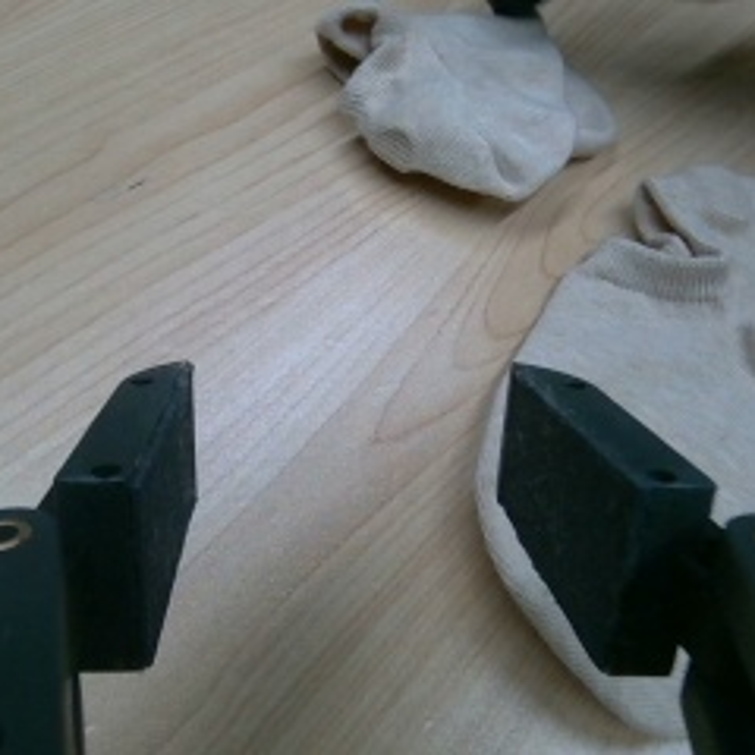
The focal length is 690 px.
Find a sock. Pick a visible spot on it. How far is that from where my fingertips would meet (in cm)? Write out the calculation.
Where the fingertips would meet: at (341, 423), depth ≈ 11.4 cm
Sock: at (470, 105), depth ≈ 21.2 cm
Ahead = object depth − fingertip depth = 21.2 − 11.4 = 9.8 cm
Right of the fingertips ≈ 4.8 cm
Down from the fingertips ≈ -9.2 cm
Total distance = √(ahead² + right² + down²) = √(9.8² + 4.8² + (-9.2)²) = 14.3 cm
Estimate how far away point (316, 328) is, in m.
0.179
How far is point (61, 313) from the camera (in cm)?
17.7
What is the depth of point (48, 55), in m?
0.241
